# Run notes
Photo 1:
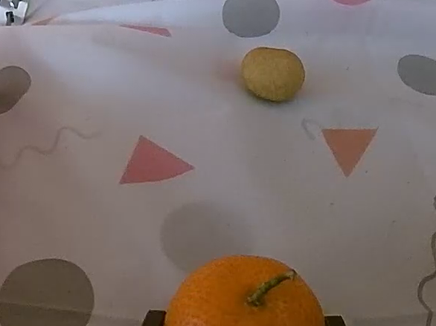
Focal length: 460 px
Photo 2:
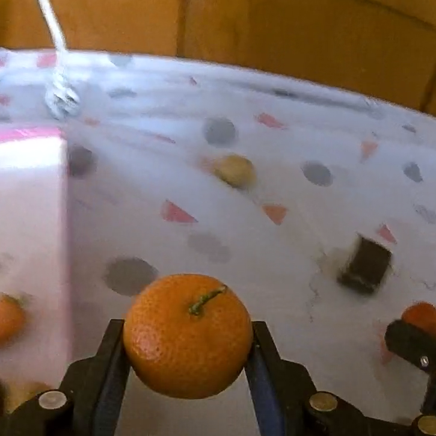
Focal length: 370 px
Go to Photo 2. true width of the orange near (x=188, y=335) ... 38 mm.
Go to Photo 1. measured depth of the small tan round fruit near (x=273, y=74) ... 190 mm.
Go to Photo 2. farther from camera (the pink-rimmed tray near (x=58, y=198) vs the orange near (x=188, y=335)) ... The pink-rimmed tray.
